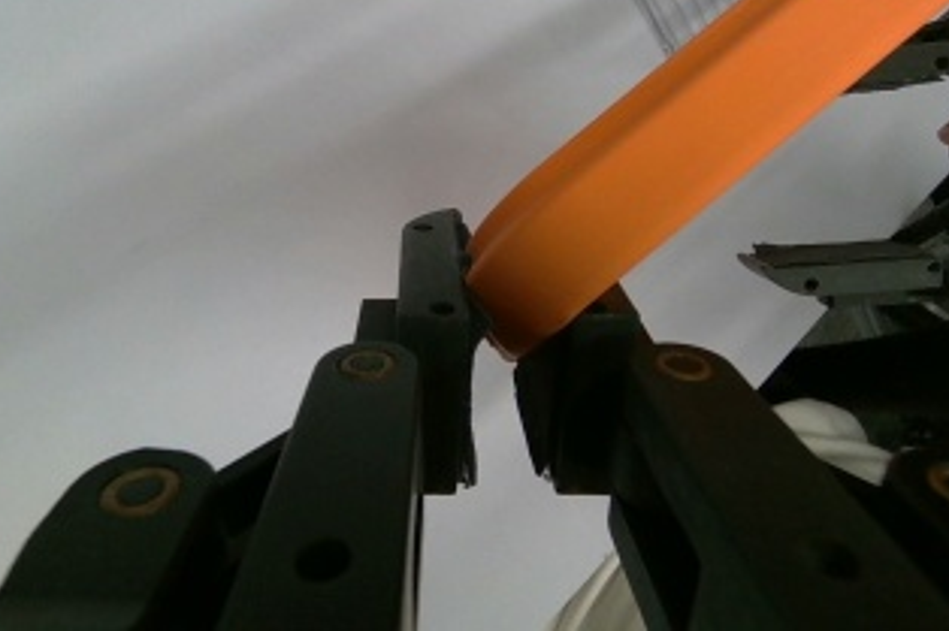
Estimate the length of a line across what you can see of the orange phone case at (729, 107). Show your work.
Physical size ~ 1.7 cm
Endpoints: (680, 48), (767, 152)
Size in the image = sqrt((767 - 680)**2 + (152 - 48)**2) = 136 px
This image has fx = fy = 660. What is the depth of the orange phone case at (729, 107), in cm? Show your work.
Depth = focal length * physical size / size in the image = 660 * 1.7 / 136 = 8.2 cm
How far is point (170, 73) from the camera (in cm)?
20.1
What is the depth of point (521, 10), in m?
0.253
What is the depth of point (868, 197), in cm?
33.5
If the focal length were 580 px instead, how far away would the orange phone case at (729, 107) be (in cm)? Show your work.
Depth = focal length * physical size / size in the image = 580 * 1.7 / 136 = 7.2 cm
